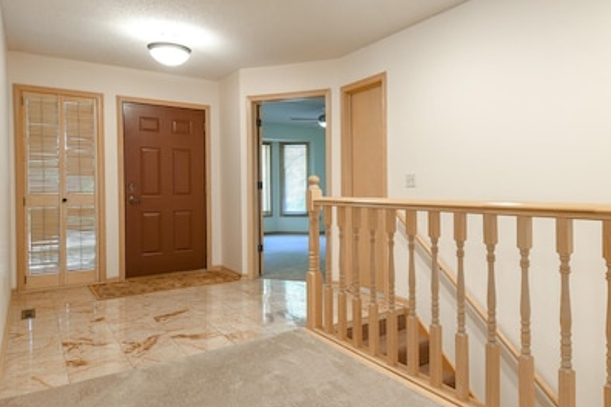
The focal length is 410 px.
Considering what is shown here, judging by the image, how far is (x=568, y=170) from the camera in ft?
7.53

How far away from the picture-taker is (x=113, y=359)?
2583 millimetres

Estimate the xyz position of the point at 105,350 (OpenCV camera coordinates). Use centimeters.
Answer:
(-121, 91, 275)

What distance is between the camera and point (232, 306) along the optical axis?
3.69 metres

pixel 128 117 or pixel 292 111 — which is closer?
pixel 128 117

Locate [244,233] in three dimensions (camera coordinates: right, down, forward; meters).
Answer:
(-0.66, 0.33, 4.80)

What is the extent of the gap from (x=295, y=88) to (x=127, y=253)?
262 centimetres

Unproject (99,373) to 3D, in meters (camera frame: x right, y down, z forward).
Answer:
(-1.08, 0.91, 2.39)

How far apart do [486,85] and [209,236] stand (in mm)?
3770

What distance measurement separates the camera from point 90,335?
121 inches

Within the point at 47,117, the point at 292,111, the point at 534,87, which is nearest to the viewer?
the point at 534,87

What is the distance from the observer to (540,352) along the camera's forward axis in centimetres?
252

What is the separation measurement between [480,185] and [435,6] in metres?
1.41

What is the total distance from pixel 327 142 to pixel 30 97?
2.94 meters

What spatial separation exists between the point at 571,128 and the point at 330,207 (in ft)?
4.98

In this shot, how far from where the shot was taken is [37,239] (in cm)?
446

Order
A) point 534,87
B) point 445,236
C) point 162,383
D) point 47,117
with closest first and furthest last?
1. point 162,383
2. point 534,87
3. point 445,236
4. point 47,117

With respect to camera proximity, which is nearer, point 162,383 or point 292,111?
point 162,383

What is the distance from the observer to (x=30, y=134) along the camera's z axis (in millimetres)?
4355

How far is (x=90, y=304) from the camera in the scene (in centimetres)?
392

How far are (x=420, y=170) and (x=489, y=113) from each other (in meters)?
0.78

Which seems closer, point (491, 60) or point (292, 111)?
point (491, 60)

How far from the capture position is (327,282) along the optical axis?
251 centimetres
